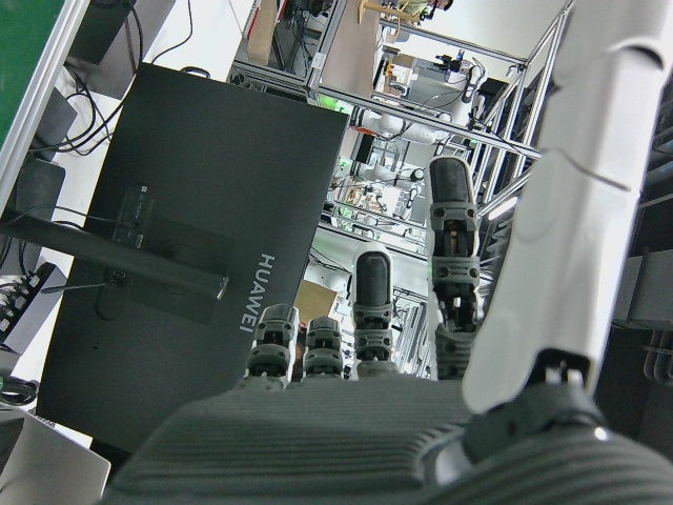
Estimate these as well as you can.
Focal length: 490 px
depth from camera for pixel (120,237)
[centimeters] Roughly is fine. 67
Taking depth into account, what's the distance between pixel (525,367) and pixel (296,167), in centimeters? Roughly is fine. 60
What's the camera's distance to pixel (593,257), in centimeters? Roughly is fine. 7
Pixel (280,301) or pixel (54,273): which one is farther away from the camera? pixel (54,273)
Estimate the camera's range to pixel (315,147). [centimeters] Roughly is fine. 65
